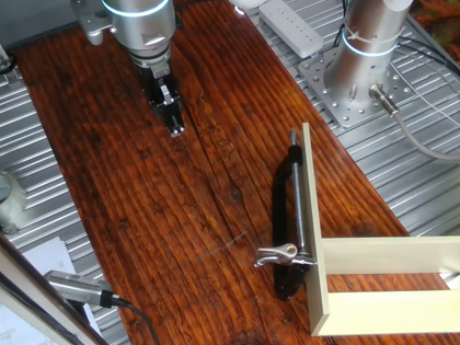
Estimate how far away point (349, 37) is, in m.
1.103
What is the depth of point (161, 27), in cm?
75.0
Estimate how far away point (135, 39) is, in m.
0.752
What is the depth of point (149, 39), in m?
0.755
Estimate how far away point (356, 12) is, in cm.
104.4
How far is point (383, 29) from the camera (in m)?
1.042
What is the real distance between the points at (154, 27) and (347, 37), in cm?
51.9
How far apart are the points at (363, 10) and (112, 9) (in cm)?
53.6
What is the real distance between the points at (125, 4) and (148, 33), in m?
0.061
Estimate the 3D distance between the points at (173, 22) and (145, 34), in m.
0.059
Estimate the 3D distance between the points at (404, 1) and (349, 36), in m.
0.147
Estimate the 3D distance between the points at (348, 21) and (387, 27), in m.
0.086
